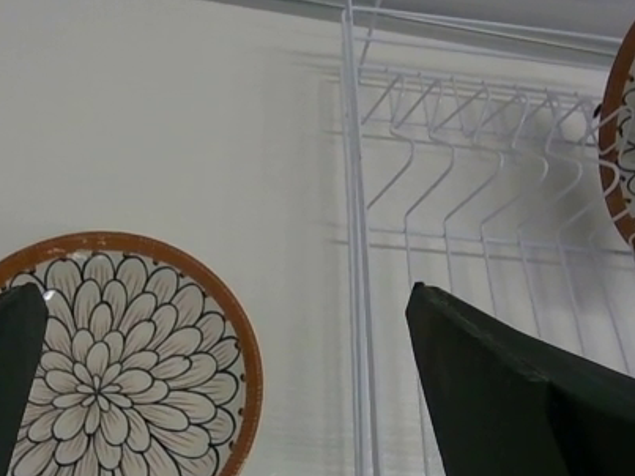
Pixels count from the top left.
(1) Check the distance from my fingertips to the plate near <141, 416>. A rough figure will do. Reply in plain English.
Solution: Straight-line range from the fingertips to the plate near <141, 416>: 26 centimeters.
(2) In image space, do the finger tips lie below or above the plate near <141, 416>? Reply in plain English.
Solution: In the picture, the finger tips are above the plate near <141, 416>.
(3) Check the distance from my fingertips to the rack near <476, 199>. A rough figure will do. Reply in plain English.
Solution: Straight-line range from the fingertips to the rack near <476, 199>: 42 centimeters.
